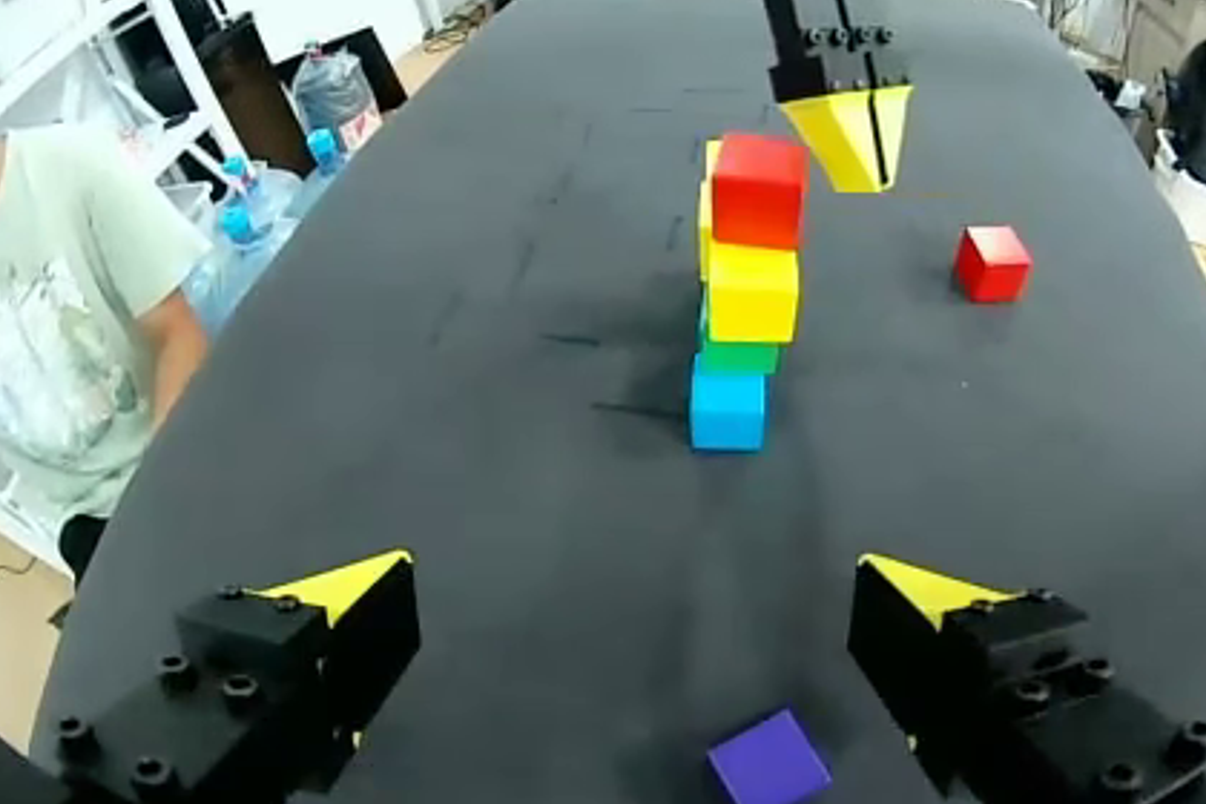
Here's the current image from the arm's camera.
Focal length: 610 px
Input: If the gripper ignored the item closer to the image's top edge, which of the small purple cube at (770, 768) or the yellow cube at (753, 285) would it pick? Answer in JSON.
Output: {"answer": "the small purple cube"}
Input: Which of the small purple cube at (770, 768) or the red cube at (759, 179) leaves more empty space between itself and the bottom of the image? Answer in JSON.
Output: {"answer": "the red cube"}
